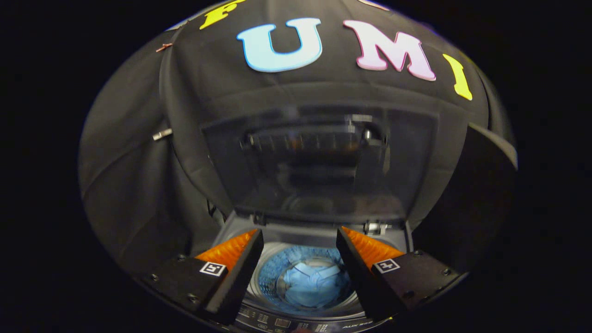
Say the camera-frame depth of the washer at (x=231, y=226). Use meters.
Approximately 0.286 meters.
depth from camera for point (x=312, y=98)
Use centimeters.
Approximately 44.5 centimeters.
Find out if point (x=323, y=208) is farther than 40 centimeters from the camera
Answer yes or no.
No.
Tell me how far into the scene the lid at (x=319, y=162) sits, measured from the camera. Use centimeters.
Approximately 20.4 centimeters.
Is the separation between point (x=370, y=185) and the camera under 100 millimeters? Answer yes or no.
No.
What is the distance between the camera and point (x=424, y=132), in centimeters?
Approximately 14.5 centimeters.
